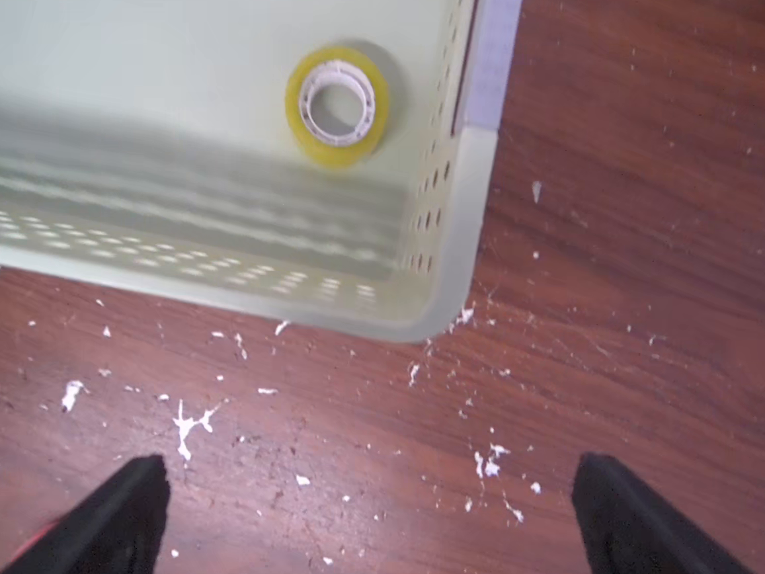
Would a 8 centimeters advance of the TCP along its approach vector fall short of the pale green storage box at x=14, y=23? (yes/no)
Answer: yes
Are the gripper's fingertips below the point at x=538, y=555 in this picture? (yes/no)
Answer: no
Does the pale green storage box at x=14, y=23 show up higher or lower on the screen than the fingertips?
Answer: higher
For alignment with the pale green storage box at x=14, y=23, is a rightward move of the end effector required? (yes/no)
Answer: no
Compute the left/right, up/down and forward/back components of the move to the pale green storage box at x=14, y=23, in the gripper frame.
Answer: 17.8 centimeters to the left, then 7.6 centimeters up, then 17.9 centimeters forward
